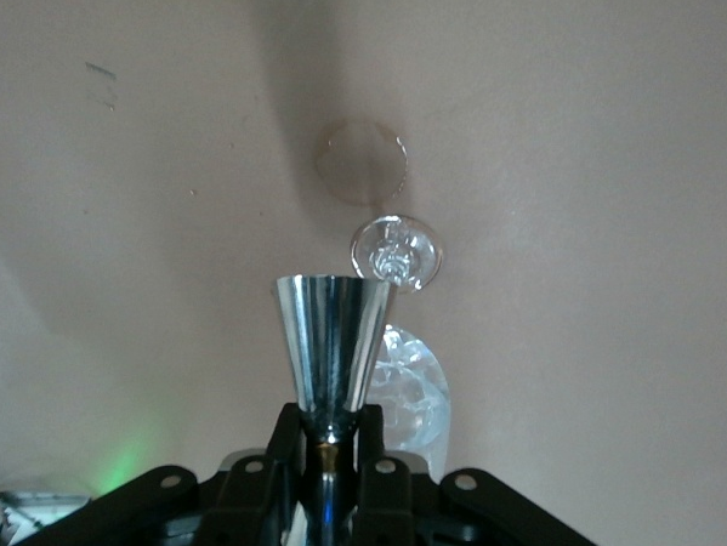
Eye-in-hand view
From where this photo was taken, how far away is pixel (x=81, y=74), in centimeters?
Around 30.7 centimeters
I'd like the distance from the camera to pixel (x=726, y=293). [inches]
Around 13.4 inches
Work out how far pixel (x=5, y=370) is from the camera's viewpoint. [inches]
Around 20.3 inches
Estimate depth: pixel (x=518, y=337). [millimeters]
Around 391 millimeters
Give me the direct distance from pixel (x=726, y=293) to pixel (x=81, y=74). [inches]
Around 18.6 inches
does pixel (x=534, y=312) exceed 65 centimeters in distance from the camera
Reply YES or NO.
NO
